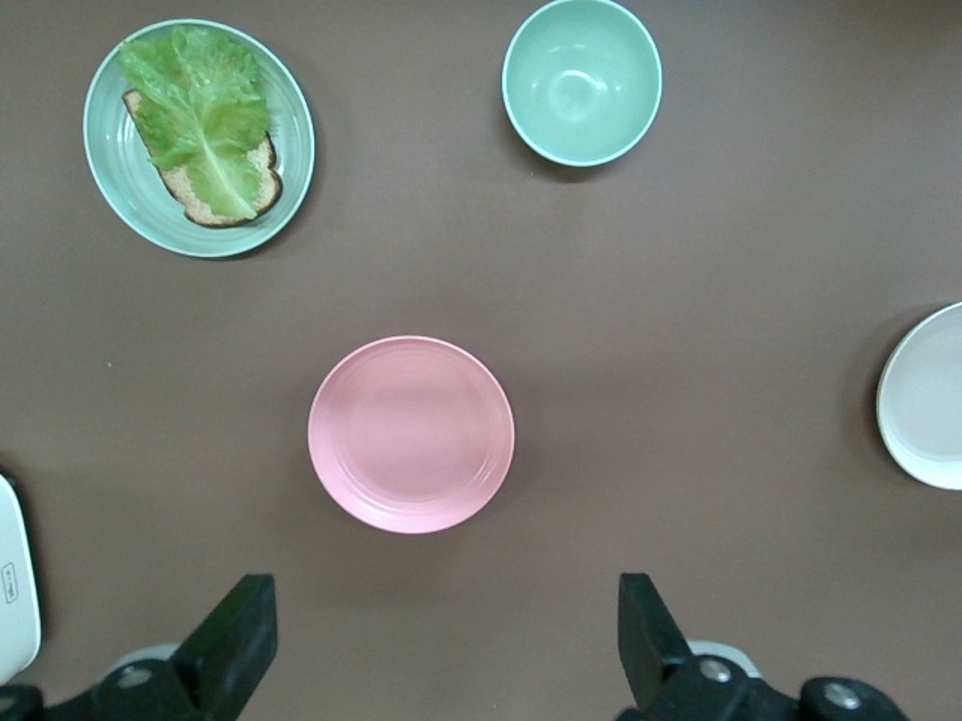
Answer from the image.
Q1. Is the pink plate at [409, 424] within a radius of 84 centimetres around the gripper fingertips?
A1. yep

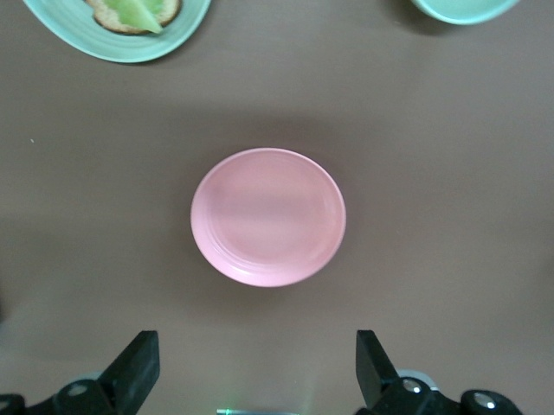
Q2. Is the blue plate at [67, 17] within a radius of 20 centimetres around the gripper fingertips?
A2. nope

